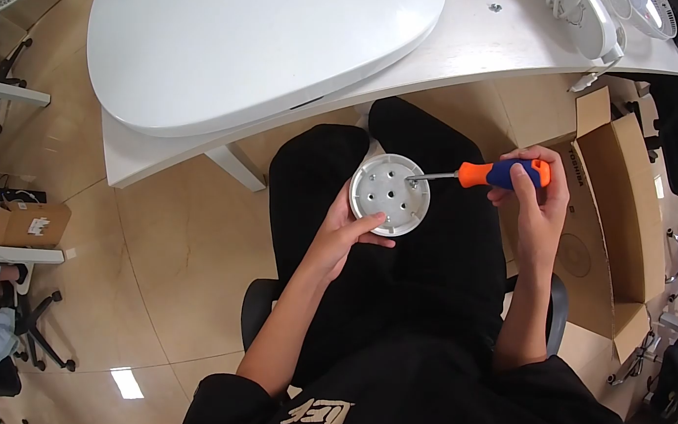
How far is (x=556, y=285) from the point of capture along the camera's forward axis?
46.2cm

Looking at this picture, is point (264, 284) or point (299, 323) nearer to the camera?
point (299, 323)

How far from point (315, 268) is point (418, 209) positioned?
0.15 meters

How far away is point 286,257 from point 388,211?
22.8cm

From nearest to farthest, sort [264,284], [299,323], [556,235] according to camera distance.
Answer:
[556,235] < [299,323] < [264,284]

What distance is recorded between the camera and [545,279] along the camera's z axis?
10.92 inches

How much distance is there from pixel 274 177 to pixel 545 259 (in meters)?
0.47

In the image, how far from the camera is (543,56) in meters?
0.27

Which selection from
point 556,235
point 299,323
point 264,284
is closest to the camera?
point 556,235

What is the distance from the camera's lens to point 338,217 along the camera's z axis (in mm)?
384

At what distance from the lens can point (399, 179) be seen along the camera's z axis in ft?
1.28

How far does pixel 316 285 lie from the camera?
0.38 m

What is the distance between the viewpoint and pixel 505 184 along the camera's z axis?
0.30 metres

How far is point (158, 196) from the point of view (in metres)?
0.94

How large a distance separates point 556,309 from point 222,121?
60.9cm

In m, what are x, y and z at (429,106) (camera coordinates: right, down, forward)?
(0.329, -0.390, 1.024)

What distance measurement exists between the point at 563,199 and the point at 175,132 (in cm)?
37.5

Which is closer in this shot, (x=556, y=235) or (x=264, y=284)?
(x=556, y=235)

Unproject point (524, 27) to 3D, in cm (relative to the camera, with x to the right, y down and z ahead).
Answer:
(22.2, -22.5, 26.2)

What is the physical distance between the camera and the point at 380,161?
0.39m

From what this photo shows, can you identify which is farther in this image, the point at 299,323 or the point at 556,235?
the point at 299,323

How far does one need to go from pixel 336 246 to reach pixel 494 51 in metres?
0.29

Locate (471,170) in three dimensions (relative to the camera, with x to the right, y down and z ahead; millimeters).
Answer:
(148, -47, 311)
